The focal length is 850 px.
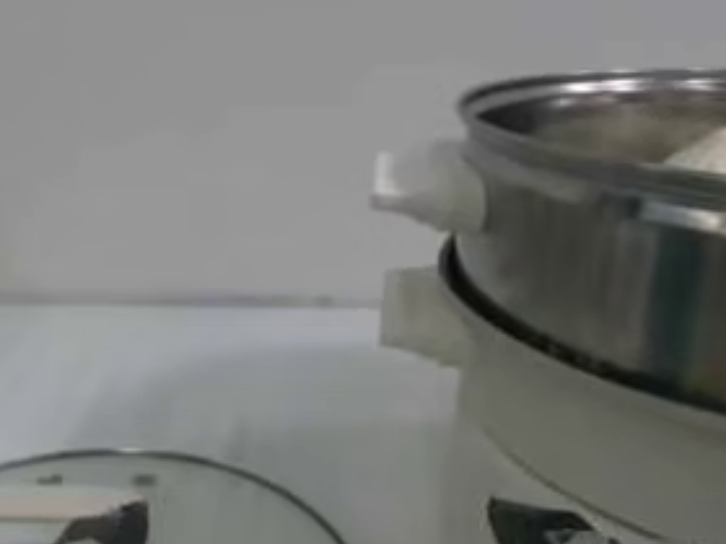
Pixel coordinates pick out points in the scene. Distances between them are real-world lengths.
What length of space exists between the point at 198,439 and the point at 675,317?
0.33 meters

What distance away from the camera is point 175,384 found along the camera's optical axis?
0.59 m

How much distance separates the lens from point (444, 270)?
15.07 inches

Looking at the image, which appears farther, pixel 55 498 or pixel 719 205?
pixel 55 498

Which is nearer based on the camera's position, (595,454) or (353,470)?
(595,454)

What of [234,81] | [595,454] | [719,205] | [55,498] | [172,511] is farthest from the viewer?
[234,81]

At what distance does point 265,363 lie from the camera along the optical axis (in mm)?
625

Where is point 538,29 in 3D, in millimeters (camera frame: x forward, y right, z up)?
(674, 130, 183)

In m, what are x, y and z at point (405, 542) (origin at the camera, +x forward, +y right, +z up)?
(0.436, 0.021, -0.140)

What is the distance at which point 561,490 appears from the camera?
12.81 inches

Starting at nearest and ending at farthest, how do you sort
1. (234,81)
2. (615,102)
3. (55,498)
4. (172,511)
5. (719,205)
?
(719,205) < (55,498) < (172,511) < (615,102) < (234,81)

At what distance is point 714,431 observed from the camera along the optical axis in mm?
273

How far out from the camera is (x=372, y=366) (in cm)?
62.7

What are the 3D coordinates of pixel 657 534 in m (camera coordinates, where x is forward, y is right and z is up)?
(0.301, 0.101, -0.091)

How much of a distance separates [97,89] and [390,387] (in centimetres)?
33.5

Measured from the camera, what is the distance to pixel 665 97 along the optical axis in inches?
18.98

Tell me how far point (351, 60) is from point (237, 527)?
388 millimetres

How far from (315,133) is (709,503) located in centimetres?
47.3

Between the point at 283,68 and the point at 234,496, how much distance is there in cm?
35.8

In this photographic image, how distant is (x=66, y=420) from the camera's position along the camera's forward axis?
1.756 feet

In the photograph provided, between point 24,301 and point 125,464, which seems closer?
point 125,464

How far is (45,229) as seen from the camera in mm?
709

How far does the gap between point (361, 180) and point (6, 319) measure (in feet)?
1.04
